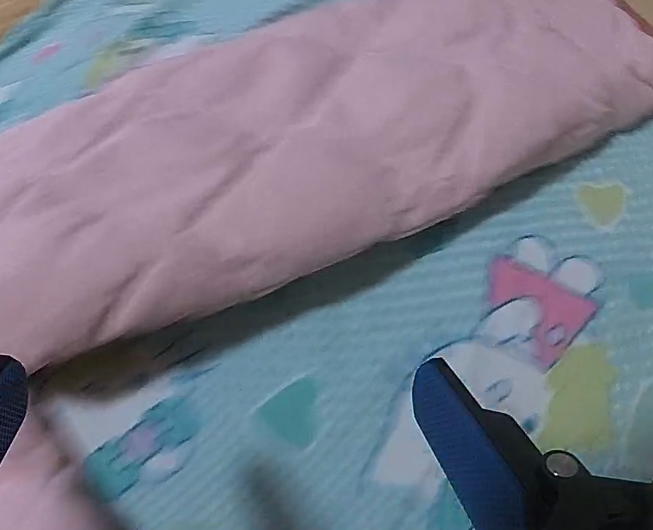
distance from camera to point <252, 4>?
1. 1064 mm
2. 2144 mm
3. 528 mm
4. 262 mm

4.

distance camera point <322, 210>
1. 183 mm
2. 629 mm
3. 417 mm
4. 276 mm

1.

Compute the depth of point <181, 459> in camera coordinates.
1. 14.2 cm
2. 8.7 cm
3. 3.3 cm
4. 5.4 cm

1.

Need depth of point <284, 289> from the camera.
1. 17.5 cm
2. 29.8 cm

1.

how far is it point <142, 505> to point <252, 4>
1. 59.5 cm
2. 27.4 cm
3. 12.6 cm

2.

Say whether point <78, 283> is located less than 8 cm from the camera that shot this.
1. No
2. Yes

1.

